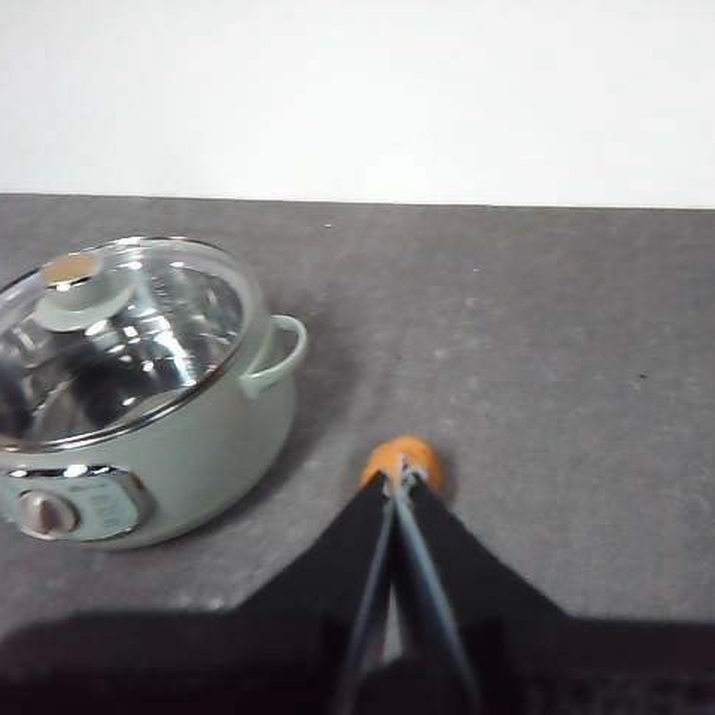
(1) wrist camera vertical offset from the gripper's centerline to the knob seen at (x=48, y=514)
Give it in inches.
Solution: Down: 7.4 inches
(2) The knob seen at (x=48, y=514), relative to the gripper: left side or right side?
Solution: Left
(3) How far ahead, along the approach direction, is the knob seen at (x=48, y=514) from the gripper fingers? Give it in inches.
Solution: 10.4 inches
